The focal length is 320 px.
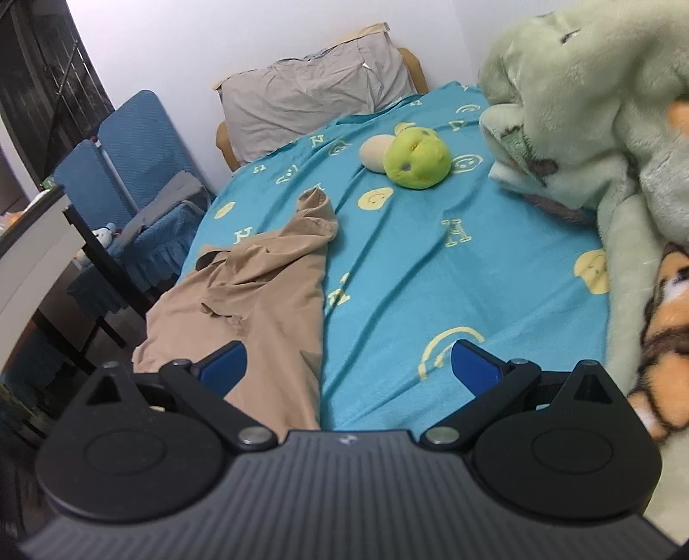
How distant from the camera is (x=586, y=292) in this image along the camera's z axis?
26.9 centimetres

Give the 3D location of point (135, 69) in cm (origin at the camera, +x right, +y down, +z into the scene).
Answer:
(-96.3, -89.1, 97.7)

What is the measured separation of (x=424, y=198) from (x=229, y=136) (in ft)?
2.95

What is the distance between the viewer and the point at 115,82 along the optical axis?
993 millimetres

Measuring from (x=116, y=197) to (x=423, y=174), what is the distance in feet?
4.86

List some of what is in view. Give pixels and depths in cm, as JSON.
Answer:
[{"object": "tan garment", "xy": [254, 297], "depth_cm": 42.5}, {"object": "pale green blanket", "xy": [594, 108], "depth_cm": 19.0}, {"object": "turquoise bed sheet", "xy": [452, 276], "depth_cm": 37.3}, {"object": "lime-green plush toy", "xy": [417, 158], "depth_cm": 52.7}]

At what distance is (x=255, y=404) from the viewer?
287 mm

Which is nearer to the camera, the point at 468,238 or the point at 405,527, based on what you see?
the point at 405,527

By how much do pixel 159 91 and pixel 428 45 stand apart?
1170 millimetres

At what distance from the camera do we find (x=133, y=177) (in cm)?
121.9

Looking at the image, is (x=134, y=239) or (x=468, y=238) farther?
(x=134, y=239)

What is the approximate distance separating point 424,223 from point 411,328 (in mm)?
197

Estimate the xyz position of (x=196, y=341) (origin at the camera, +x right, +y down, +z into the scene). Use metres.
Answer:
(-0.226, 0.107, 0.422)

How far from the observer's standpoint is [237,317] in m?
0.41

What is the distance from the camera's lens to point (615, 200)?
0.786 ft

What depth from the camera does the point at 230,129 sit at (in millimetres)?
1061

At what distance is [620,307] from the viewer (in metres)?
0.20

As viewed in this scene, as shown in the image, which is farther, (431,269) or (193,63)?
(193,63)
